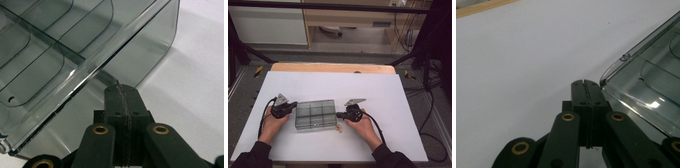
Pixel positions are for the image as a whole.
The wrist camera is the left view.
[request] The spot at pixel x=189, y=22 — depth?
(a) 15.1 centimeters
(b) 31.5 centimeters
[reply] a
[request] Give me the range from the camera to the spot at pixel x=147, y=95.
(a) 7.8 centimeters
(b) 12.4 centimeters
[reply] b
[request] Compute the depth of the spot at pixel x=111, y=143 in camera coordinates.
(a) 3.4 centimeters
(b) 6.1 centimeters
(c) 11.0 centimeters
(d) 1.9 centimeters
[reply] b
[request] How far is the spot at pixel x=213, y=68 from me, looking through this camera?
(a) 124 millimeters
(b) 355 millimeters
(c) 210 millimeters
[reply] a
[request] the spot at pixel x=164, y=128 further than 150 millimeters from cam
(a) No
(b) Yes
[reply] a
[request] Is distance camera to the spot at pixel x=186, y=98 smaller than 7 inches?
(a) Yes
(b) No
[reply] a
